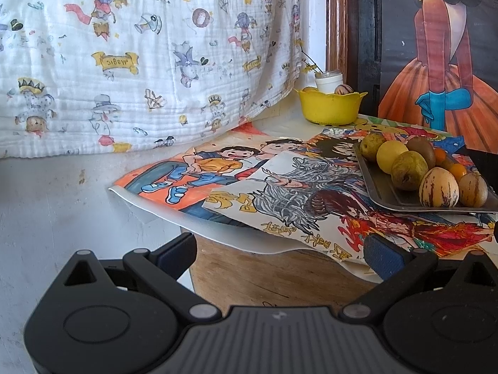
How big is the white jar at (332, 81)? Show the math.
True span ≈ 7.6 cm
Edge pixels: (316, 83), (343, 80)
Apparent span = √((343 - 316)² + (83 - 80)²) = 27 px
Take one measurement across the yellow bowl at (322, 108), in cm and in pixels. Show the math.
True span ≈ 16.4 cm
Edge pixels: (301, 106), (359, 109)
Apparent span = √((359 - 301)² + (109 - 106)²) = 58 px
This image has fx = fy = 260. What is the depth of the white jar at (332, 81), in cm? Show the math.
Depth = focal length × true span / apparent span = 260 × 7.6 / 27 = 73.2 cm
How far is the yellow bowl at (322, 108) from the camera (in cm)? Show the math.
Depth = focal length × true span / apparent span = 260 × 16.4 / 58 = 73.5 cm
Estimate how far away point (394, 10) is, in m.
0.85
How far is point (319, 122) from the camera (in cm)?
73.0
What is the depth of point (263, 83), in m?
0.61
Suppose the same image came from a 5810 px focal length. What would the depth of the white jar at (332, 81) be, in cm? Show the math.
Depth = focal length × true span / apparent span = 5810 × 7.6 / 27 = 1635.4 cm
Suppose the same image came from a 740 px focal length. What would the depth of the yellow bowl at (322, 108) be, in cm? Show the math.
Depth = focal length × true span / apparent span = 740 × 16.4 / 58 = 209.2 cm
